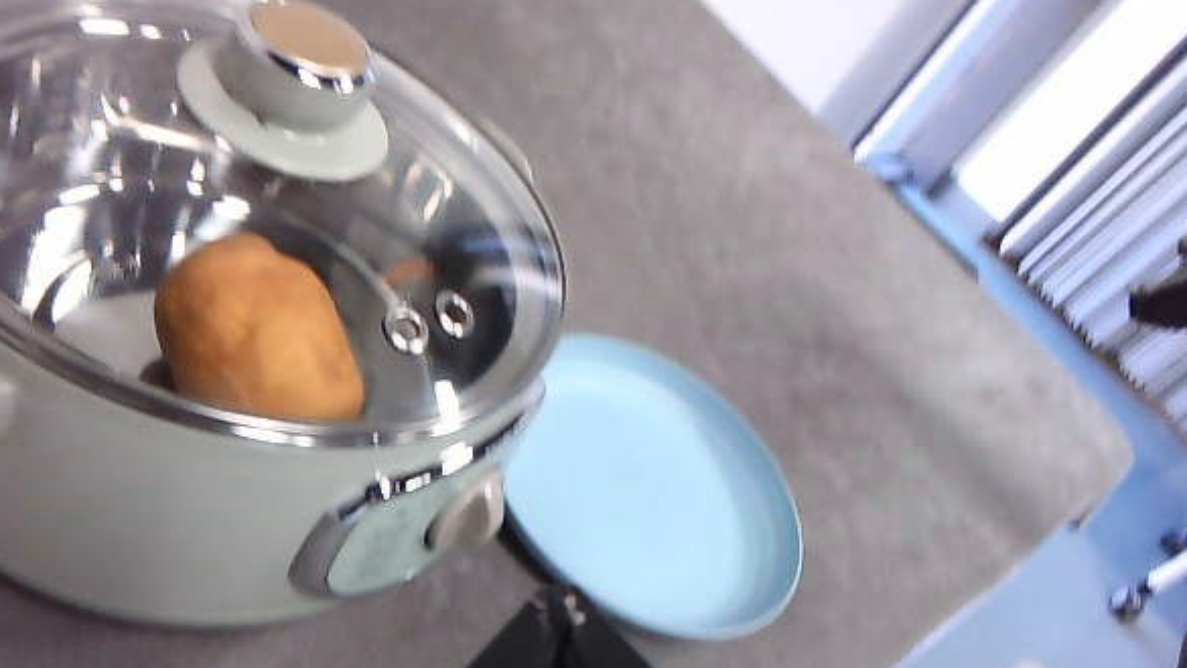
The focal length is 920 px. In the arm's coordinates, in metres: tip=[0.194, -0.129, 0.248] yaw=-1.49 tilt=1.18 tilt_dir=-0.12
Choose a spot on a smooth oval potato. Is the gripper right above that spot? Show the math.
Smooth oval potato: at (256, 331)
Going straight down, the gripper lands: below the image
Offset right in the image: about -0.055 m
Offset up in the image: about 0.185 m
Image right, in the arm's axes = (cos(yaw), sin(yaw)) = (cos(-1.49), sin(-1.49)) = (0.081, -0.997)
Image up, in the arm's axes = (-sin(yaw), cos(yaw)) = (0.997, 0.081)
Move = offset right * image right + offset up * image up = -0.055 * (0.081, -0.997) + 0.185 * (0.997, 0.081) = (0.180, 0.070) m
New position = tip + move = (0.194, -0.129) + (0.180, 0.070) = (0.374, -0.059) m
Length of the move = sqrt(0.180^2 + 0.070^2) = 0.193 m
Lined up (within 0.02 m)? 0.193 >= 0.02, so no
